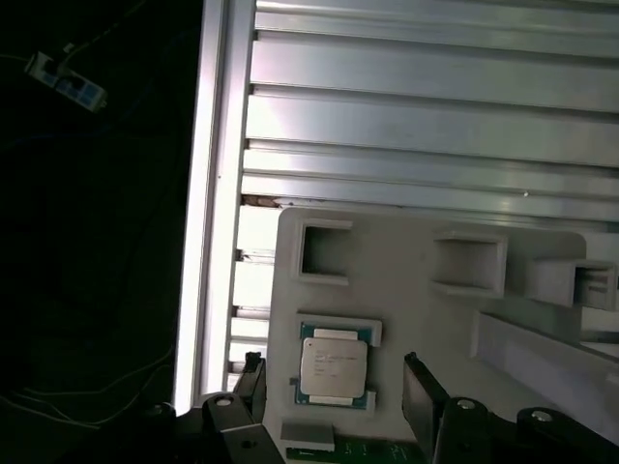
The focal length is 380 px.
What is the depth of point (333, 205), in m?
0.274
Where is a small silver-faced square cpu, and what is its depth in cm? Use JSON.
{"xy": [334, 362], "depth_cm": 25.0}
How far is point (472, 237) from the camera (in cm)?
22.9
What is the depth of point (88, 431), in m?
1.095
